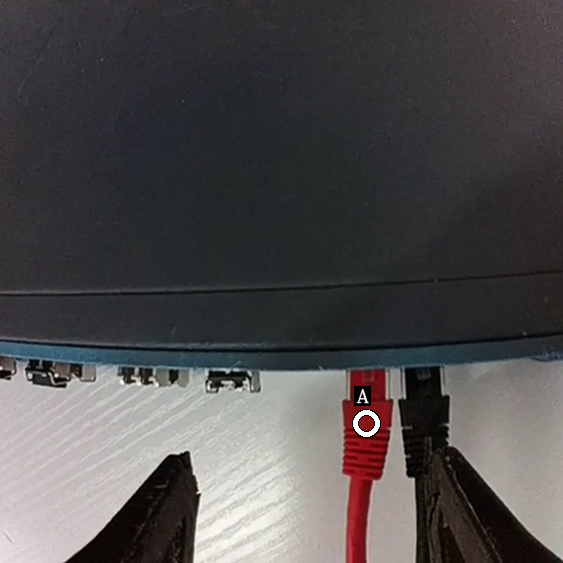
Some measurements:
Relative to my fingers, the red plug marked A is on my right.
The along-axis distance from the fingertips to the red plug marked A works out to 1.9 cm.
